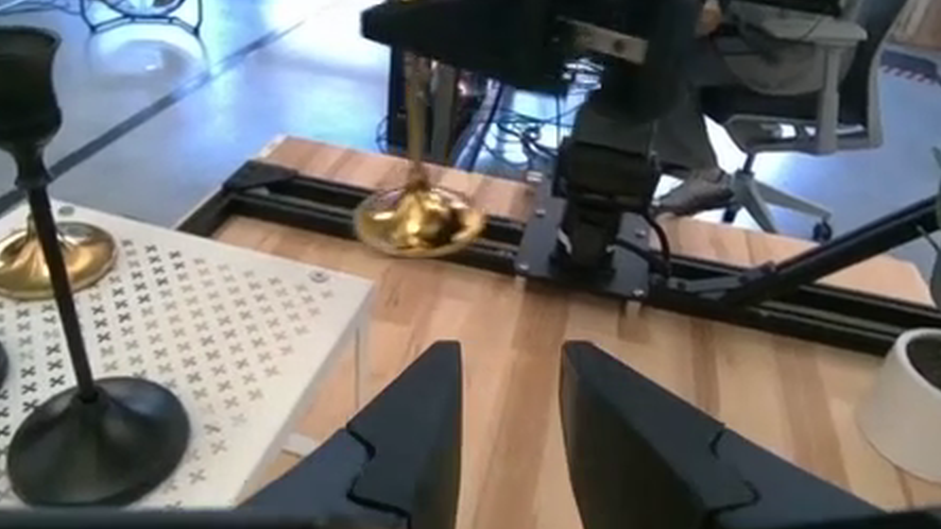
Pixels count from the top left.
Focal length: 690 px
Q1. Euclidean distance, fingertips → the black candle stick holder near (x=96, y=449)?
A1. about 8.9 inches

